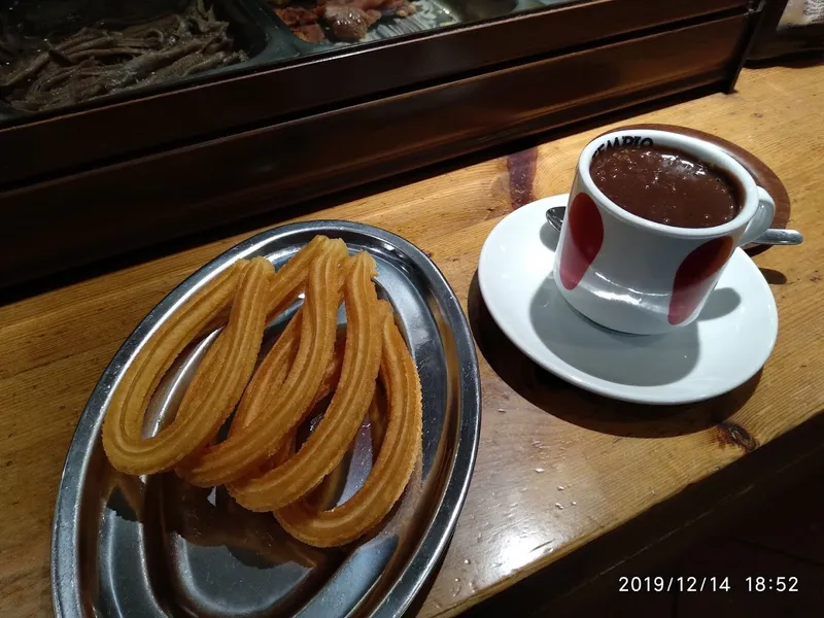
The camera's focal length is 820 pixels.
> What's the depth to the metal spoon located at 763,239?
I'd estimate 0.421 m.
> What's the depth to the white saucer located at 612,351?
I'd estimate 0.385 m.
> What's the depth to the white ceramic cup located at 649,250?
I'd estimate 0.345 m.
